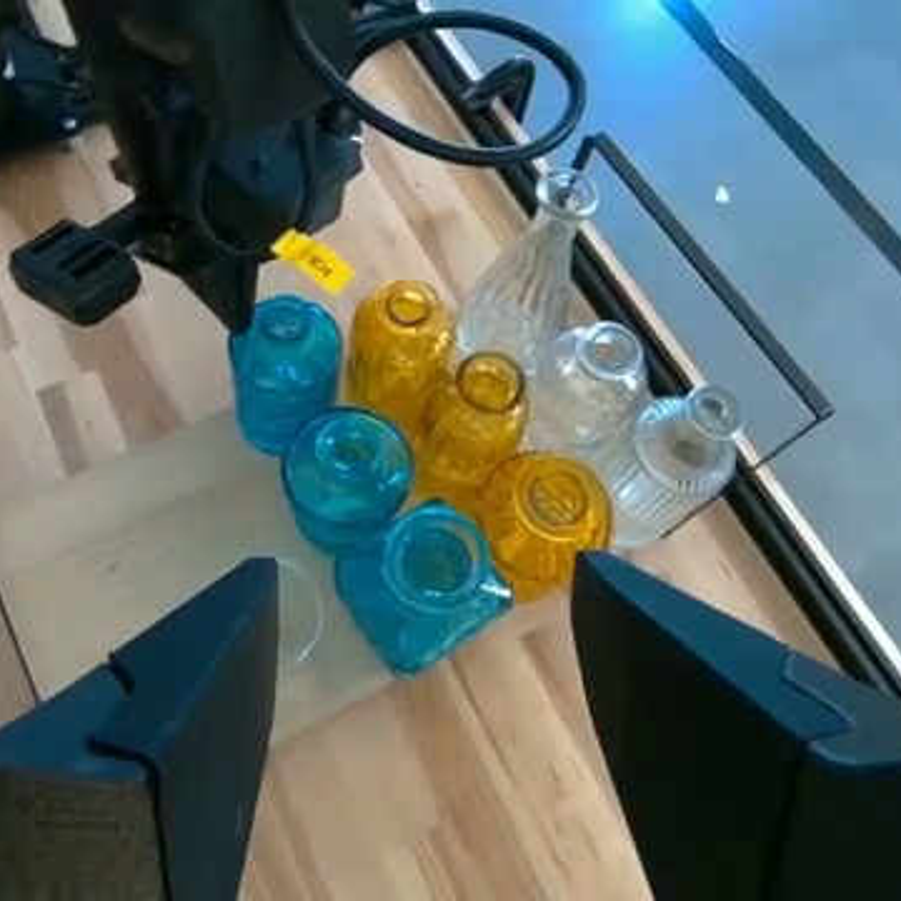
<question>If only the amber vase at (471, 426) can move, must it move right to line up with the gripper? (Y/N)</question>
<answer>N</answer>
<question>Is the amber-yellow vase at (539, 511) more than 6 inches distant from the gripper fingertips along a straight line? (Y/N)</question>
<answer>Y</answer>
